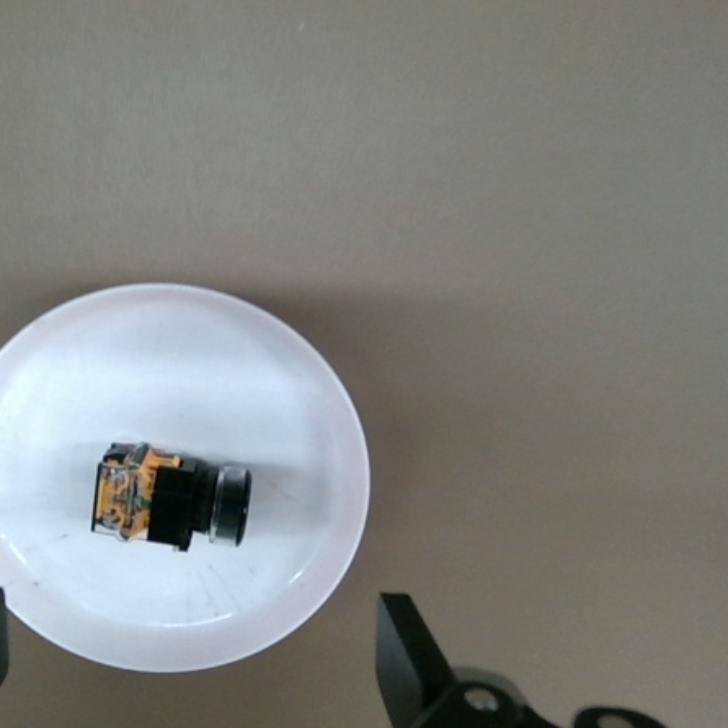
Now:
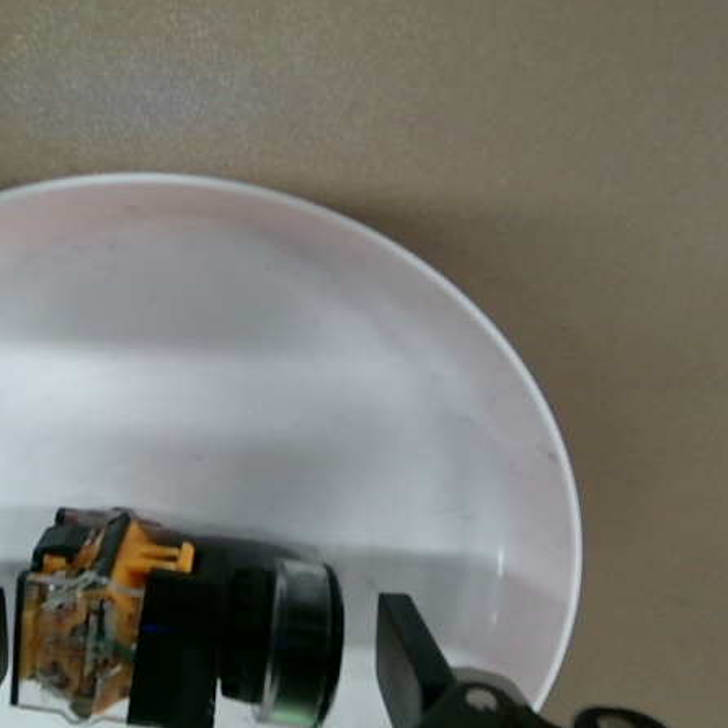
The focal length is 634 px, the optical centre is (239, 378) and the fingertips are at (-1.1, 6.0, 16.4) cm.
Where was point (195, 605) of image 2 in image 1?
[179, 480]
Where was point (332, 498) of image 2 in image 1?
[251, 436]
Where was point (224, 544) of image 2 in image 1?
[196, 458]
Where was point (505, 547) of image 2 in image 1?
[338, 464]
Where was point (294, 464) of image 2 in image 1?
[232, 420]
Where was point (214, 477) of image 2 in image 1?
[191, 425]
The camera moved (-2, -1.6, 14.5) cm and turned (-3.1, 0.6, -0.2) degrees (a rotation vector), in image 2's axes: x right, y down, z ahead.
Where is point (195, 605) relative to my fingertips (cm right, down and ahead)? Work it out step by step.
Same point in image 1: (179, 480)
Lens distortion: small
Without the rotation = (179, 480) rotated by (3.1, -0.6, 0.2) degrees = (172, 445)
Shift in y = 445 - 605 = -160 px
Pixels from centre = 445 - 378 = 67 px
Depth = (focal length × move down - pixels from centre × move ahead) / shift = (634 × (-1.6) - 67 × 14.5) / (-160) = (-1014.4 - 971.5) / (-160) = -1985.9 / (-160) = 12.4 cm
Right of the camera = (x - centre x) × depth / focal length = (195 - 239) × 12.4 / 634 = -0.9 cm
Down from the camera = (y - centre y) × depth / focal length = (605 - 378) × 12.4 / 634 = 4.4 cm
Offset = (right, down, depth) - fingertips = (-0.9, 4.4, 12.4) - (-1.1, 6.0, 16.4) = (0.2, -1.6, -4.0) cm
Between the fingers? no
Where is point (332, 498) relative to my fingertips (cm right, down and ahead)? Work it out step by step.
Same point in image 1: (251, 436)
Lens distortion: small
Without the rotation = (251, 436) rotated by (3.1, -0.6, 0.2) degrees = (244, 402)
Shift in y = 402 - 498 = -96 px
Pixels from centre = 402 - 378 = 24 px
Depth = (focal length × move down - pixels from centre × move ahead) / shift = (634 × (-1.6) - 24 × 14.5) / (-96) = (-1014.4 - 348) / (-96) = -1362.4 / (-96) = 14.2 cm
Right of the camera = (x - centre x) × depth / focal length = (332 - 239) × 14.2 / 634 = 2.1 cm
Down from the camera = (y - centre y) × depth / focal length = (498 - 378) × 14.2 / 634 = 2.7 cm
Offset = (right, down, depth) - fingertips = (2.1, 2.7, 14.2) - (-1.1, 6.0, 16.4) = (3.2, -3.3, -2.2) cm
Between the fingers? no
